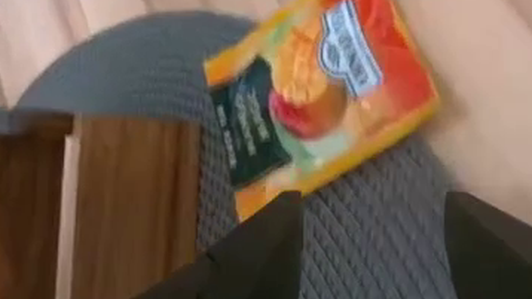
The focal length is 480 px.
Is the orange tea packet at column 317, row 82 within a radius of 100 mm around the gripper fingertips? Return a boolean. True
